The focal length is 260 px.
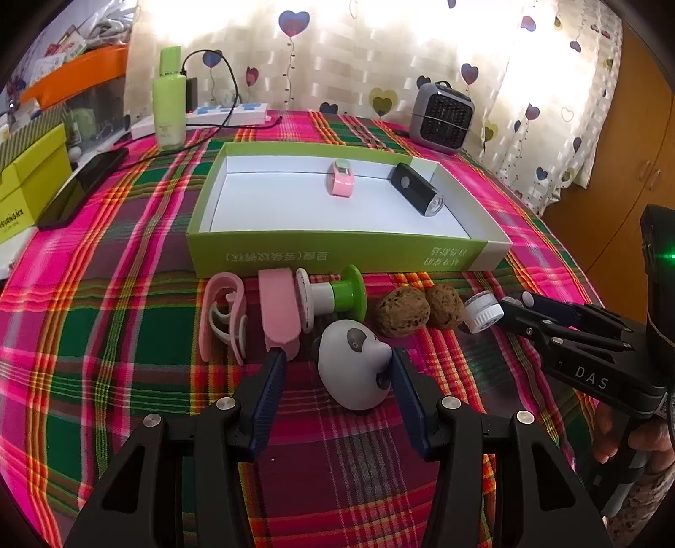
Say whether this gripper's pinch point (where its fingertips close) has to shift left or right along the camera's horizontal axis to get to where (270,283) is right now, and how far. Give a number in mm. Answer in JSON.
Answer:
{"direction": "left", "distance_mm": 34}

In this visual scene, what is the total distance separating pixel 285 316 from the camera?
117mm

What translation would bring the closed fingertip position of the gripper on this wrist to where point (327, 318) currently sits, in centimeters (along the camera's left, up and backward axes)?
(0.6, 1.7, -1.6)

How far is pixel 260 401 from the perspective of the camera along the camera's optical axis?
7.8cm

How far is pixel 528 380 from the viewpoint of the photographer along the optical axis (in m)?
0.140

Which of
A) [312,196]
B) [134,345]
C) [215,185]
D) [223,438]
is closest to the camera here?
[223,438]

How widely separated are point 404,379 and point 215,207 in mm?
187

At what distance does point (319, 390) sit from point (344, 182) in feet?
0.572

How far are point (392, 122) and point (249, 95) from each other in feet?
1.099

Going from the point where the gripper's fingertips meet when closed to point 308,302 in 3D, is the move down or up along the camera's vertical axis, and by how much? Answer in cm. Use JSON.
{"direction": "up", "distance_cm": 2.7}

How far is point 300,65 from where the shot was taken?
15.26 inches

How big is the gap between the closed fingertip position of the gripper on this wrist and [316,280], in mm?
51

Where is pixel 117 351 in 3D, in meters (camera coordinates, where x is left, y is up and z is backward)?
(0.125, -0.037, -0.105)

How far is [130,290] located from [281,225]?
12.0 cm

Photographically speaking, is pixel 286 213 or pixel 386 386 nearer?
pixel 386 386

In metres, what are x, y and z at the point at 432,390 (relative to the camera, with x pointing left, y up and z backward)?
(-0.034, -0.037, -0.083)

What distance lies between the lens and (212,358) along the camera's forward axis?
11.8 centimetres

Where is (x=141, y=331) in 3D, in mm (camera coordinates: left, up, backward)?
(112, -26, -117)

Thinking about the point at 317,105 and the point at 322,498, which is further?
the point at 317,105

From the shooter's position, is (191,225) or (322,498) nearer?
(322,498)

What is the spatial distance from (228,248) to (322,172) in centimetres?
16.2

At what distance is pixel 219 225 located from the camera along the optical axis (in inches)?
6.98

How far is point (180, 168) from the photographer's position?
0.758 ft

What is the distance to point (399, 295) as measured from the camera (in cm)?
13.7

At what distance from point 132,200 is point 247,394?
0.772ft

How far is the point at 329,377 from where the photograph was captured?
10.9 centimetres

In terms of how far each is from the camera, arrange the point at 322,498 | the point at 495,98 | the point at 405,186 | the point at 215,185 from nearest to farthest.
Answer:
1. the point at 322,498
2. the point at 215,185
3. the point at 405,186
4. the point at 495,98
